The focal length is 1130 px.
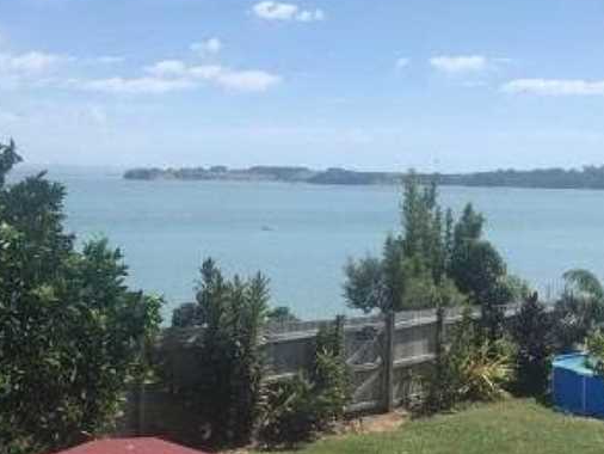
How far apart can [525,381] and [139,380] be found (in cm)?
877

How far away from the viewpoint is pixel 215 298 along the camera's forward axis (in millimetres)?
11593

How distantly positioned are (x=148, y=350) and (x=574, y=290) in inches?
351

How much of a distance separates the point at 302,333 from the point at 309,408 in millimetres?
1019

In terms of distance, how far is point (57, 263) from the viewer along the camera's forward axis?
690 cm

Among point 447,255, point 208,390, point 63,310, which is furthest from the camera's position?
point 447,255

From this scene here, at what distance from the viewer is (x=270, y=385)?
11954 mm

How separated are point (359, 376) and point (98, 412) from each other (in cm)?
683

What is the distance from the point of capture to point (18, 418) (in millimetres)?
6611

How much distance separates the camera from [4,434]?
641cm

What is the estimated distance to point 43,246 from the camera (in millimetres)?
6887

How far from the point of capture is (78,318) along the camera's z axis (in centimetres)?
683

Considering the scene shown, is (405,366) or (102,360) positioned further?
(405,366)

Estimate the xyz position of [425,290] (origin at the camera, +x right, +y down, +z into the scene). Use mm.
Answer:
(1767, 914, 16082)

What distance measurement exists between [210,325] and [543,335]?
6327 mm

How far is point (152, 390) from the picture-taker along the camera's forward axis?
11352mm

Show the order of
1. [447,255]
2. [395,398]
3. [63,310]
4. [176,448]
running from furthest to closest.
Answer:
[447,255] > [395,398] > [63,310] > [176,448]

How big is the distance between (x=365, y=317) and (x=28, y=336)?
7500mm

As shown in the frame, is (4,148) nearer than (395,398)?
Yes

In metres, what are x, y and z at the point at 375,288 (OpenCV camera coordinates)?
(1.12, 0.94, 17.14)

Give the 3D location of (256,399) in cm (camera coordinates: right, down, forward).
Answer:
(-48, 178, 1164)

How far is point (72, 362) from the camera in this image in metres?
6.84

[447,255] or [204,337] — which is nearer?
[204,337]
